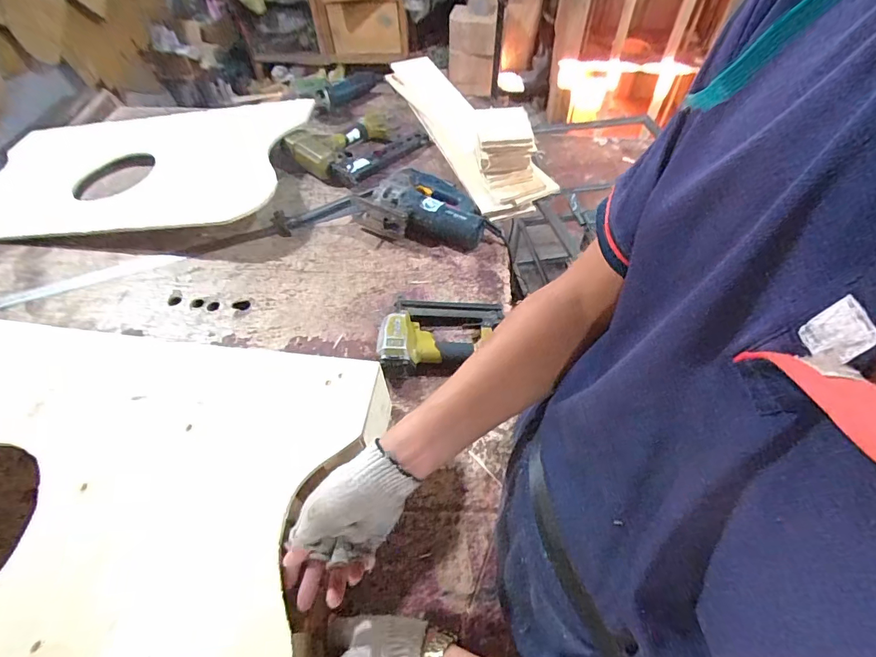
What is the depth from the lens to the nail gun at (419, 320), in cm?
71.7
